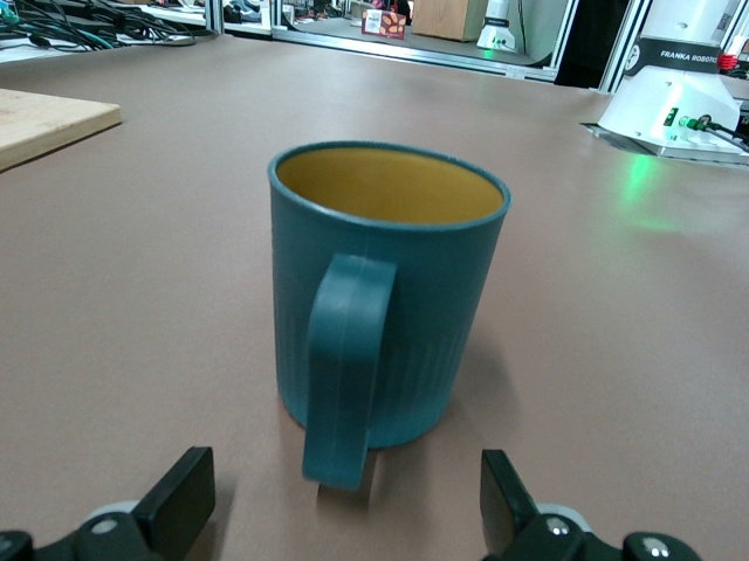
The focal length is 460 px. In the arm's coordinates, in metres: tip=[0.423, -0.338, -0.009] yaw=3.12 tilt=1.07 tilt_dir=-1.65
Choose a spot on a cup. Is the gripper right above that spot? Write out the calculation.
Cup: pixel (386, 228)
Going straight down, the gripper lands at: (349, 456)
Gap right in the image ~ 0.004 m
Gap up in the image ~ 0.007 m
Image right, in the arm's axes = (cos(yaw), sin(yaw)) = (cos(3.12), sin(3.12)) = (-1.000, 0.022)
Image up, in the arm's axes = (-sin(yaw), cos(yaw)) = (-0.022, -1.000)
Move = gap right * image right + gap up * image up = 0.004 * (-1.000, 0.022) + 0.007 * (-0.022, -1.000) = (-0.004, -0.007) m
Target = tip + move = (0.423, -0.338) + (-0.004, -0.007) = (0.419, -0.345) m
Distance to move = sqrt((-0.004)**2 + (-0.007)**2) = 0.008 m
Lined up (within 0.02 m)? 0.008 < 0.02, so yes
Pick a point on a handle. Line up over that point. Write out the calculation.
Handle: pixel (349, 309)
Going straight down, the gripper lands at: (349, 456)
Gap right in the image ~ -0.005 m
Gap up in the image ~ -0.012 m, ignoring height (the point only appears above the landing spot because of the viewpoint)
Image right, in the arm's axes = (cos(yaw), sin(yaw)) = (cos(3.12), sin(3.12)) = (-1.000, 0.022)
Image up, in the arm's axes = (-sin(yaw), cos(yaw)) = (-0.022, -1.000)
Move = gap right * image right + gap up * image up = -0.005 * (-1.000, 0.022) + (-0.012) * (-0.022, -1.000) = (0.005, 0.012) m
Target = tip + move = (0.423, -0.338) + (0.005, 0.012) = (0.428, -0.326) m
Distance to move = sqrt(0.005**2 + 0.012**2) = 0.013 m
Lined up before the move (within 0.02 m)? 0.013 < 0.02, so yes
